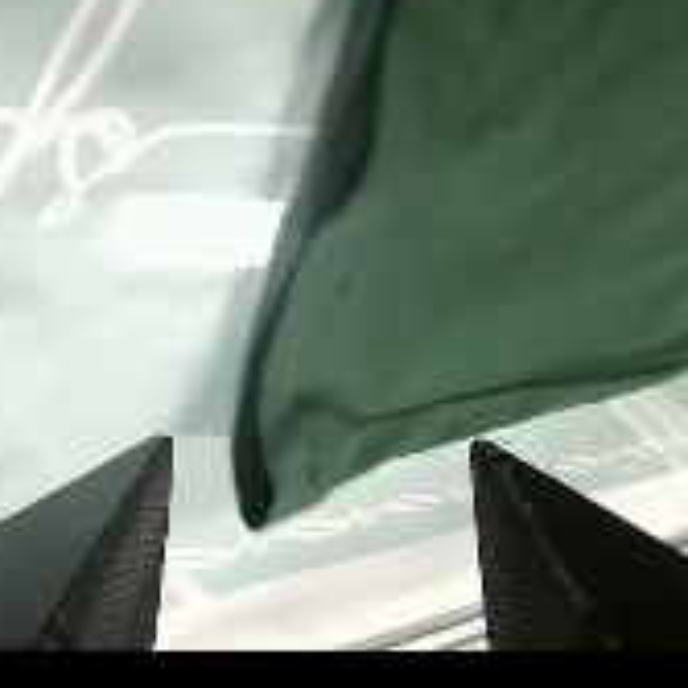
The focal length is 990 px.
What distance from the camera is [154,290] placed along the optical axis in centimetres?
20.4

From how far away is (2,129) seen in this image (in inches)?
6.45

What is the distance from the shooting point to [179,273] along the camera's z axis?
0.670ft

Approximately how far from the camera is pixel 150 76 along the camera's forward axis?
17.2 centimetres

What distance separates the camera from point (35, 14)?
0.506 feet

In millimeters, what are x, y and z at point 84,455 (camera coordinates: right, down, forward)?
(-59, 25, 226)

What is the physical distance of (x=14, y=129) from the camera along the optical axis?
0.541ft

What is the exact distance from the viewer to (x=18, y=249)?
180 millimetres

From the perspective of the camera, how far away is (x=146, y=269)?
199 millimetres

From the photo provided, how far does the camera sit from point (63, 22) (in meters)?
0.158
